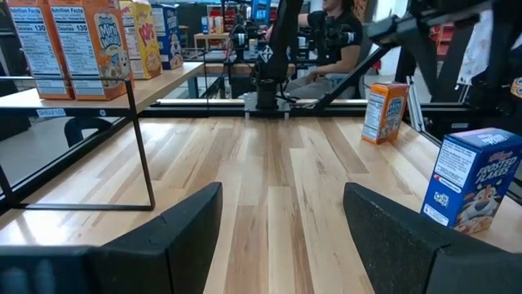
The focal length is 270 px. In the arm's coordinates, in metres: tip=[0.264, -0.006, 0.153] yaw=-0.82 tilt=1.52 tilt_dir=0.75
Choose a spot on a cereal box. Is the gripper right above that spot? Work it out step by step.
Cereal box: pixel (479, 153)
Where the gripper would land: below the picture
Gap right in the picture ≈ 0.208 m
Gap up in the picture ≈ 0.149 m
Picture right, in the arm's axes = (cos(yaw), sin(yaw)) = (cos(-0.82), sin(-0.82)) = (0.682, -0.731)
Picture up, in the arm's axes = (-sin(yaw), cos(yaw)) = (0.731, 0.682)
Move = gap right × picture right + gap up × picture up = 0.208 × (0.682, -0.731) + 0.149 × (0.731, 0.682) = (0.251, -0.050) m
New position = tip + move = (0.264, -0.006) + (0.251, -0.050) = (0.515, -0.056) m
Length of the move = √(0.251² + (-0.050)²) = 0.256 m
Lined up (within 0.02 m)? 0.256 ≥ 0.02, so no
